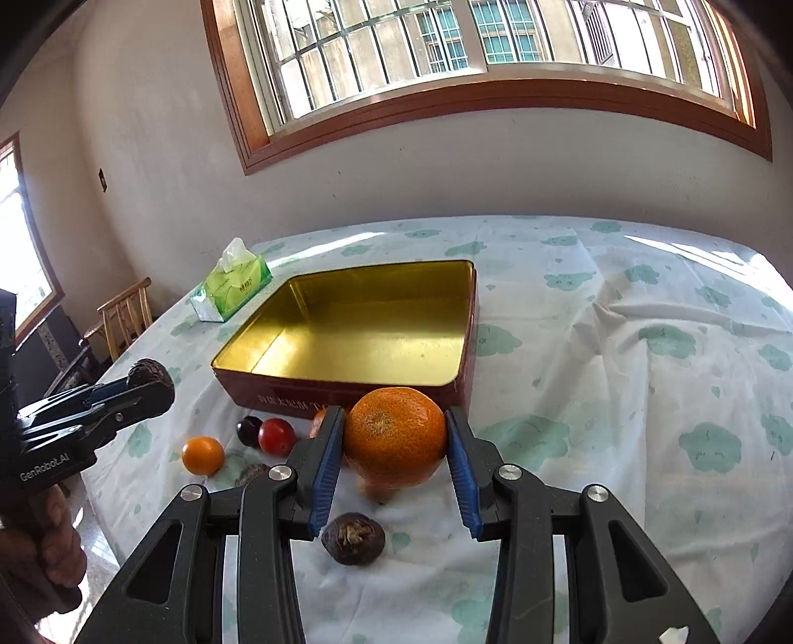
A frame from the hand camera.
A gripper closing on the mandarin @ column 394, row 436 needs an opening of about 40 millimetres.
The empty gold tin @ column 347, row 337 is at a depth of 327 millimetres.
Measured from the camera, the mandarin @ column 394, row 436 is 102 millimetres away.
